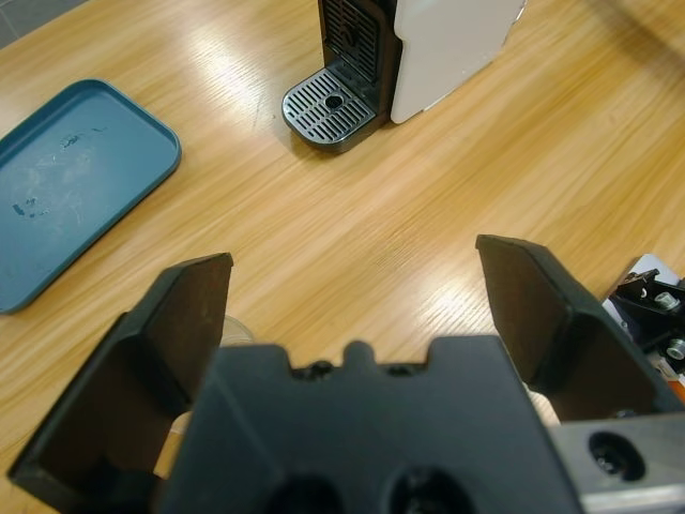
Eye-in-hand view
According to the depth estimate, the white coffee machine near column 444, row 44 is 288 millimetres from the camera.
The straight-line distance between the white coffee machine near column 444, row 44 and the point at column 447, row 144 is 92 millimetres.
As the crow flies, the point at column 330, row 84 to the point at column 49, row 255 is 320 millimetres.
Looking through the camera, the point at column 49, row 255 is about 293 millimetres away.
